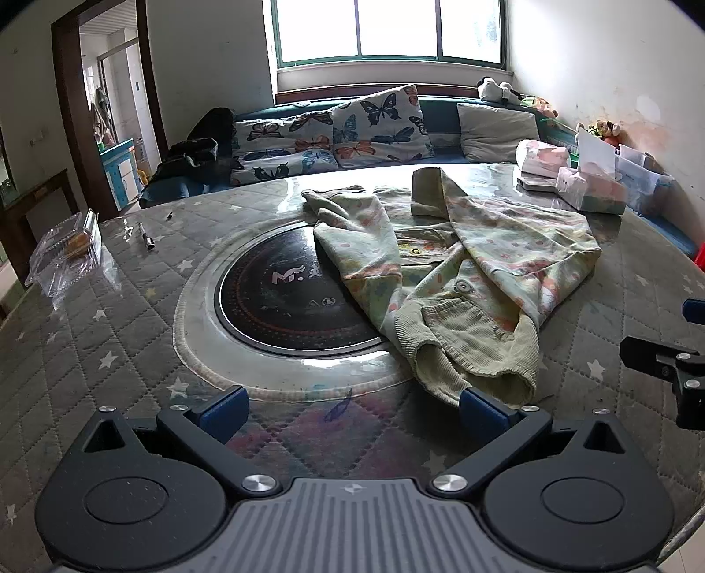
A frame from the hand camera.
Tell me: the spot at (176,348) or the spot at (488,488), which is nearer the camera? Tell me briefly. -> The spot at (488,488).
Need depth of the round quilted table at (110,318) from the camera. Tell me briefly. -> Roughly 29.7 cm.
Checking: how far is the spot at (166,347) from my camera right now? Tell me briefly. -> Around 26.0 cm.
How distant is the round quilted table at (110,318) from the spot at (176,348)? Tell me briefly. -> roughly 12.9 cm
